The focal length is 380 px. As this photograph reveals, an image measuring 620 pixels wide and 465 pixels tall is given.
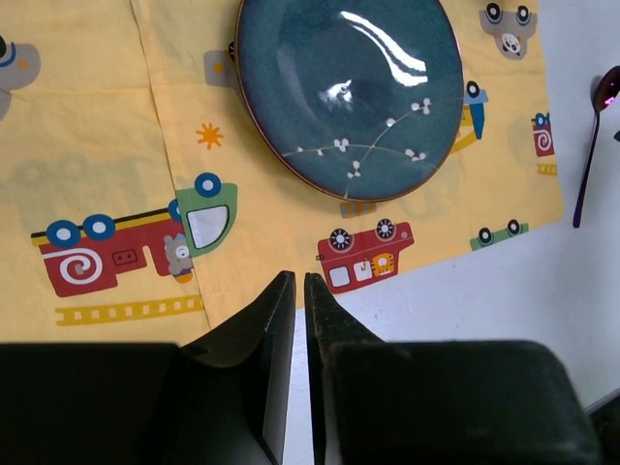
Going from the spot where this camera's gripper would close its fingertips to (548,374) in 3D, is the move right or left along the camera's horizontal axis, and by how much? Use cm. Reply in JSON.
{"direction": "right", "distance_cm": 2.6}

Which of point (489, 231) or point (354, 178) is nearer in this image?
point (354, 178)

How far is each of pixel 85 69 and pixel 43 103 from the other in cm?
3.5

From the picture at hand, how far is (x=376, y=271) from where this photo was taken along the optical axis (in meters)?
0.349

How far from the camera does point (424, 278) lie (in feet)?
1.229

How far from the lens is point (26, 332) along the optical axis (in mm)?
240

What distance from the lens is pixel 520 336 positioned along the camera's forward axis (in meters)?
0.438

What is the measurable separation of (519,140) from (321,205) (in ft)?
0.860

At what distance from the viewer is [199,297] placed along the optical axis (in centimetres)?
28.4

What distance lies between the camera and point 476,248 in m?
0.403

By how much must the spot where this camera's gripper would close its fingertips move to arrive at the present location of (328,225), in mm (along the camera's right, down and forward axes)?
(20, -27, 178)

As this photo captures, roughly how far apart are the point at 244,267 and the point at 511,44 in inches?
14.95

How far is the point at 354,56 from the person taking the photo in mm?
324

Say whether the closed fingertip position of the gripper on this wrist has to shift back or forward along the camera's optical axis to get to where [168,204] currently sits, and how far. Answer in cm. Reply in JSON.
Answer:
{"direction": "forward", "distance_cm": 12.2}

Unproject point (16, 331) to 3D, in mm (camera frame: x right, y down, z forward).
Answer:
(-187, 59, 237)

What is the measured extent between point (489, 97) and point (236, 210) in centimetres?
30.1

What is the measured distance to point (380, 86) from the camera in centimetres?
33.6

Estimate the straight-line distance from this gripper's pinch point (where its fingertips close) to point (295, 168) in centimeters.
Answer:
15.1

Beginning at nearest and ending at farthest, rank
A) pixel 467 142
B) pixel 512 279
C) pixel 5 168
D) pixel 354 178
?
pixel 5 168
pixel 354 178
pixel 467 142
pixel 512 279

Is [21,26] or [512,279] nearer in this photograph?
[21,26]

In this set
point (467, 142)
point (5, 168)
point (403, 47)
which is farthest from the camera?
point (467, 142)

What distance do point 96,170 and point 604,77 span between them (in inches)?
23.10

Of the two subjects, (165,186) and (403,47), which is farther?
(403,47)

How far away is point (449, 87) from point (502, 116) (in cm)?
10.4

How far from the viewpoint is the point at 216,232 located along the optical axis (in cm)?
28.7

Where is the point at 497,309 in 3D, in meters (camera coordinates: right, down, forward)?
(0.206, 0.080, 0.420)

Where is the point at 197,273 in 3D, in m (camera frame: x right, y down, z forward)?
(-0.086, 0.027, 0.282)
